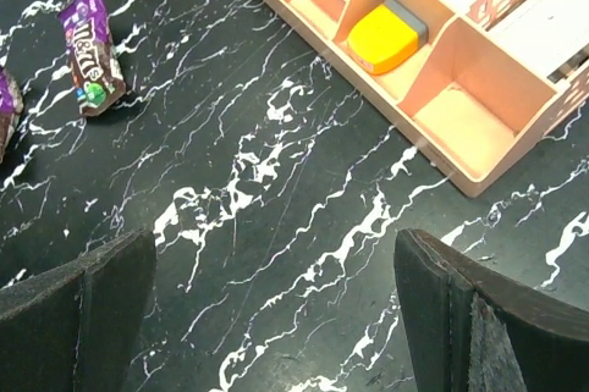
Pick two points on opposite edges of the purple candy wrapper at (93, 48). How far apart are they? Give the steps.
Real size: about 4.2 cm
Edge pixels: (69, 55), (111, 44)
Size in pixels = sqrt((111 - 69)^2 + (55 - 44)^2) = 43 px
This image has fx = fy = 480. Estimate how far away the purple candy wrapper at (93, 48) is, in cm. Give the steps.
Distance = focal length * real size / size in pixels = 480 * 4.2 / 43 = 46.9 cm
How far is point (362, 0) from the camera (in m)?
0.369
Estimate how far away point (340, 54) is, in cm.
37.9
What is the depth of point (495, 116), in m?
0.372
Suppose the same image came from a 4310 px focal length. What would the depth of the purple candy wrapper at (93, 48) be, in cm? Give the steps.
Distance = focal length * real size / size in pixels = 4310 * 4.2 / 43 = 421.0 cm
